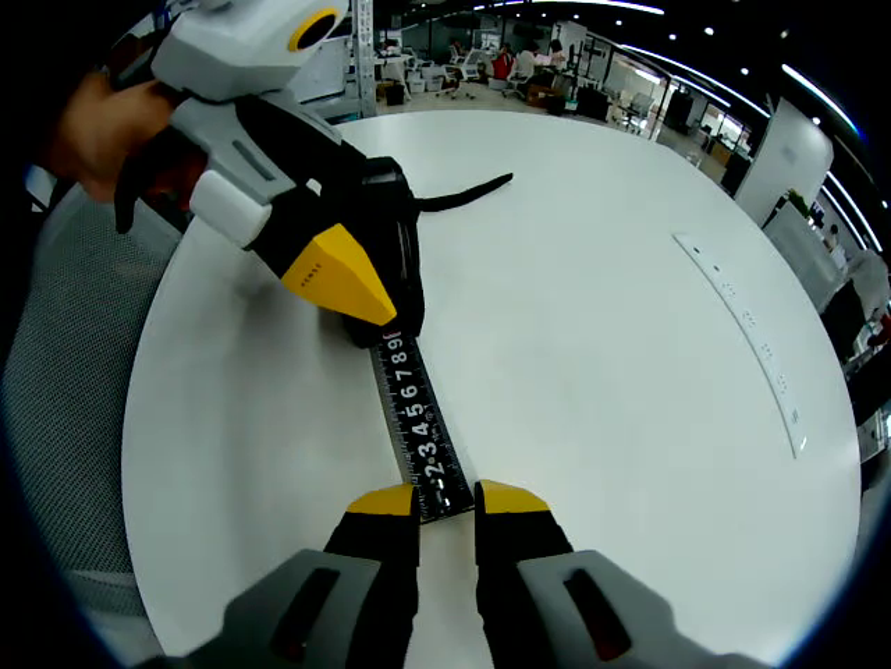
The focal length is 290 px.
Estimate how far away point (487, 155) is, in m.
0.315
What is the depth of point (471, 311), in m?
0.179
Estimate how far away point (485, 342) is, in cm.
16.8
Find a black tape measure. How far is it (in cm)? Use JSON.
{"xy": [422, 442], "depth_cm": 11.9}
